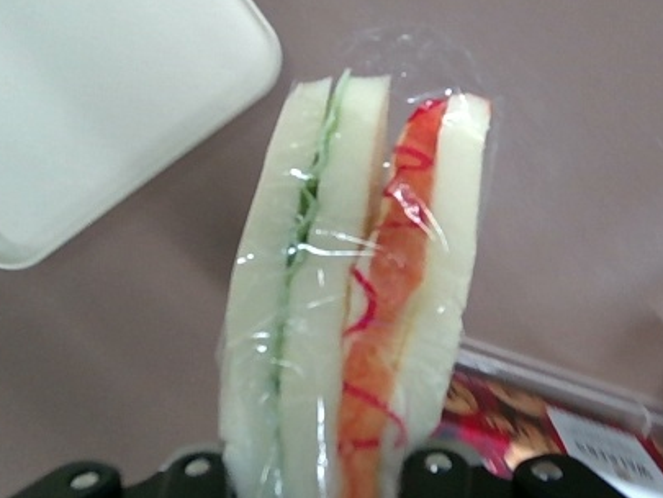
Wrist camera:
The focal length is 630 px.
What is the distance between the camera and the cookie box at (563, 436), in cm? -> 40.4 cm
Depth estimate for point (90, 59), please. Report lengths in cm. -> 44.4 cm
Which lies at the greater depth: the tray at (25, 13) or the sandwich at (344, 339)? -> the tray
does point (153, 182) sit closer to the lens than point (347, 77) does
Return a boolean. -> false
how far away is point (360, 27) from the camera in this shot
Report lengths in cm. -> 43.3 cm
